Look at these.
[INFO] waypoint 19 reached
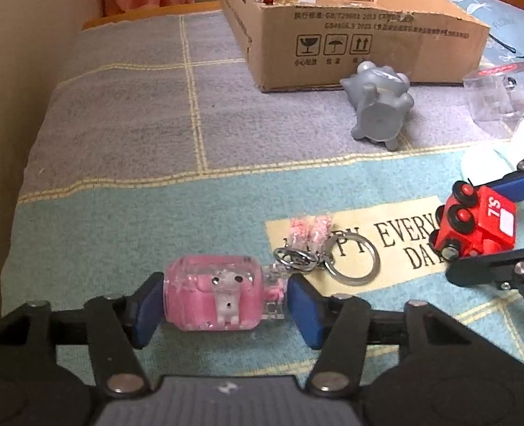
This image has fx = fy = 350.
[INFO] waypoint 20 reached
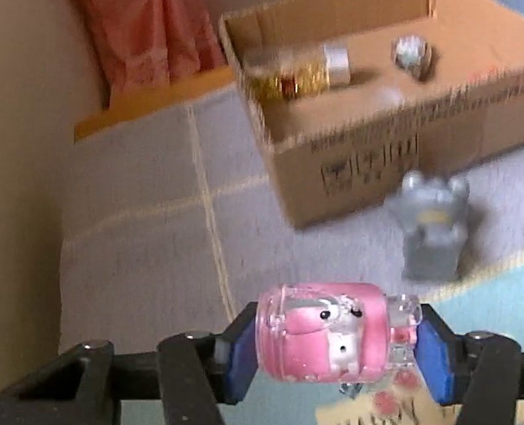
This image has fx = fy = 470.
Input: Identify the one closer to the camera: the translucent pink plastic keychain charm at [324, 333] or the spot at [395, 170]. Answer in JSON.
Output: {"result": "translucent pink plastic keychain charm at [324, 333]"}
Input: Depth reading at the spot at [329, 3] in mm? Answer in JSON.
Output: {"result_mm": 464}
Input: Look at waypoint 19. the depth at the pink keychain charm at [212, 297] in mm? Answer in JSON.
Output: {"result_mm": 131}
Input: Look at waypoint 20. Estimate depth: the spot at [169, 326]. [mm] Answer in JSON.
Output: {"result_mm": 296}
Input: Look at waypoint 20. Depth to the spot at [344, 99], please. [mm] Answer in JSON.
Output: {"result_mm": 393}
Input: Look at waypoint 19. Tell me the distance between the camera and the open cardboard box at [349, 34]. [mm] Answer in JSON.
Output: {"result_mm": 248}
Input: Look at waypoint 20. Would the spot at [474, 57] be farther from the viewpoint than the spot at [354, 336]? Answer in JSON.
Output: {"result": true}
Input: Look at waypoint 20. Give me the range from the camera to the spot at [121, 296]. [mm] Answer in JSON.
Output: {"result_mm": 319}
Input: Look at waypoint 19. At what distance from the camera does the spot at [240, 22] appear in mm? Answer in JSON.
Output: {"result_mm": 293}
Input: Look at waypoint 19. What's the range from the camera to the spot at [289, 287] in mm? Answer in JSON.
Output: {"result_mm": 136}
